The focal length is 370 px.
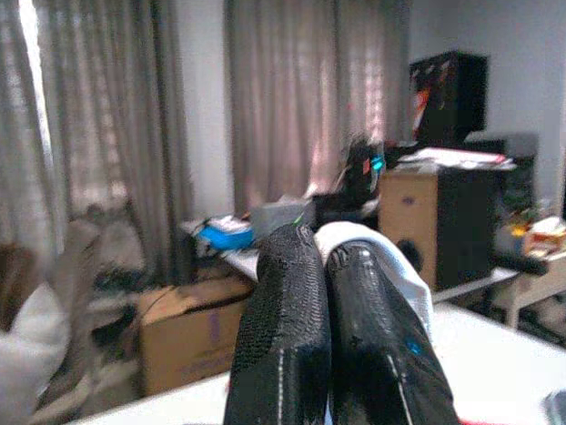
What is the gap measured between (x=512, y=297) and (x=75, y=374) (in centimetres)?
134.0

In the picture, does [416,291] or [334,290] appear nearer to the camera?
[334,290]

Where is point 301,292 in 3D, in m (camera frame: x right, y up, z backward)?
(0.003, -0.015, -0.069)

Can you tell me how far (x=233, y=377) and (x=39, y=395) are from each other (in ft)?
3.969

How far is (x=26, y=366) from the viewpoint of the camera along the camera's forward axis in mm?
978

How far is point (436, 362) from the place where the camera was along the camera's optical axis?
6.4 cm

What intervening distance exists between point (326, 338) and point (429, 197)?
99.3 cm

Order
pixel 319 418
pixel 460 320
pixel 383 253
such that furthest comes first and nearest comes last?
pixel 460 320, pixel 383 253, pixel 319 418

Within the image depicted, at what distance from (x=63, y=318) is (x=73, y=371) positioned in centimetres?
16.3

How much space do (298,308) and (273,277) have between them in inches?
0.46

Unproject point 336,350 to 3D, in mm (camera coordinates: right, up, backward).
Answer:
(9, -25, -66)

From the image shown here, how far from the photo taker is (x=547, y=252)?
1.160 metres

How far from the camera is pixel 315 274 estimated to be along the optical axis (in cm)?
7.5

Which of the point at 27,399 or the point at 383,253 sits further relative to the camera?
the point at 27,399

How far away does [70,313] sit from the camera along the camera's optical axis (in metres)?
1.165

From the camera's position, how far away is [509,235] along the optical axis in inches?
44.56

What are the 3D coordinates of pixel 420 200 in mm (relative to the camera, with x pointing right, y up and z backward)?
(374, 32, -1002)

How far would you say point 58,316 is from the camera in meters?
1.171

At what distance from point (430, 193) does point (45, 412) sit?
3.891 ft

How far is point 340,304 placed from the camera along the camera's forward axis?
7.0 cm

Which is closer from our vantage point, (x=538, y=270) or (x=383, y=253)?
(x=383, y=253)

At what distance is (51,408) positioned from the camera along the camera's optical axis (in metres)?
1.004

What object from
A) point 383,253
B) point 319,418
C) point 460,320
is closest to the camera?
point 319,418
